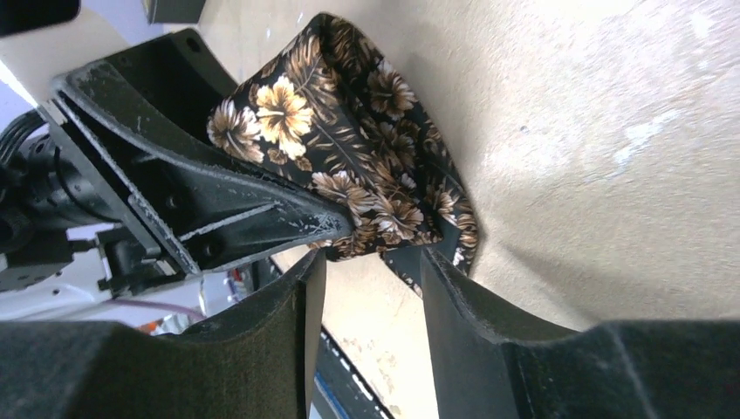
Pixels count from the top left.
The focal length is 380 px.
Q1. How far is the fingertip position from the fabric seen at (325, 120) in mm? Answer in JSON.
A1. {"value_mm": 54}

